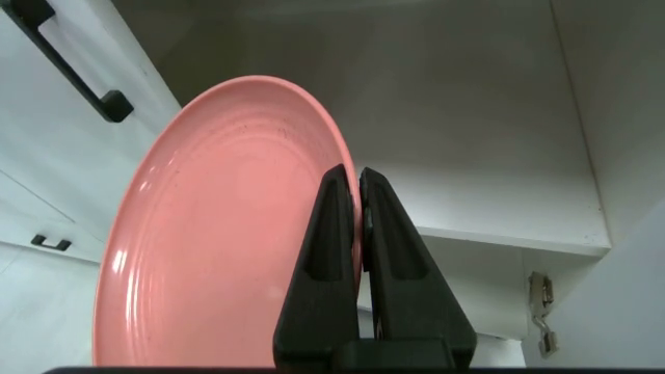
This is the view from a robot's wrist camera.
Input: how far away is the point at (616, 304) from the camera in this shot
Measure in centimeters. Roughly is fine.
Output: The point at (616, 304) sits about 28 centimeters away.
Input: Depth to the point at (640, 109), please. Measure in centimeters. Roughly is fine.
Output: It's roughly 26 centimeters from the lens.
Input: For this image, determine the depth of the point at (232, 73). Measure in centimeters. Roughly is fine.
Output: Maybe 56 centimeters.
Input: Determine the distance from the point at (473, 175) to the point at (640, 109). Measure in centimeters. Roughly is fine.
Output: I'd say 14 centimeters.
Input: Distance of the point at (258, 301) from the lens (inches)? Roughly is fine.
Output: Estimated at 6 inches.
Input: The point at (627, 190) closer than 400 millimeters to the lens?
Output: Yes.
